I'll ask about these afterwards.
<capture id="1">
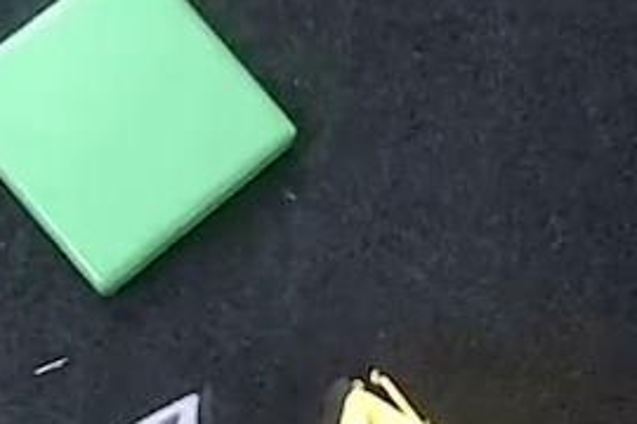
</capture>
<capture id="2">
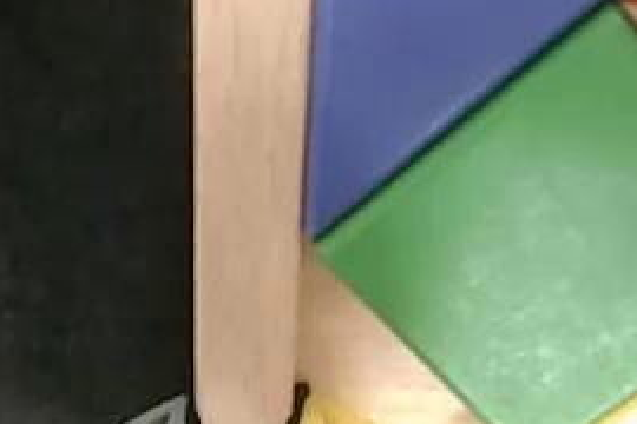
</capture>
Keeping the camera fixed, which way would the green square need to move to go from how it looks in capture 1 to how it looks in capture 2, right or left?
right
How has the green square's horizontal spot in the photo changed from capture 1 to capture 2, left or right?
right
